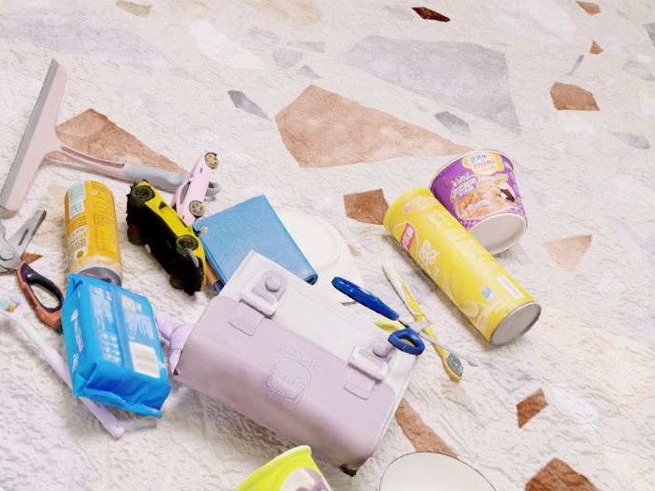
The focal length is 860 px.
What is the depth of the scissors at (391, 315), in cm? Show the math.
Edges: (339, 277), (475, 365)
Physical size across the view ≈ 16.0 cm
Apparent size = √((475 - 339)² + (365 - 277)²) = 162 px
Depth = focal length × physical size / apparent size = 860 × 16.0 / 162 = 84.9 cm
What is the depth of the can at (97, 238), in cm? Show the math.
Edges: (90, 180), (96, 278)
Physical size across the view ≈ 10.9 cm
Apparent size = √((96 - 90)² + (278 - 180)²) = 98 px
Depth = focal length × physical size / apparent size = 860 × 10.9 / 98 = 95.7 cm
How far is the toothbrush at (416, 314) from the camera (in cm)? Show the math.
Edges: (382, 267), (462, 379)
Physical size across the view ≈ 15.7 cm
Apparent size = √((462 - 382)² + (379 - 267)²) = 138 px
Depth = focal length × physical size / apparent size = 860 × 15.7 / 138 = 97.8 cm
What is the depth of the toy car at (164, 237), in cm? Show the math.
Edges: (128, 193), (209, 282)
Physical size across the view ≈ 13.5 cm
Apparent size = √((209 - 128)² + (282 - 193)²) = 120 px
Depth = focal length × physical size / apparent size = 860 × 13.5 / 120 = 96.8 cm
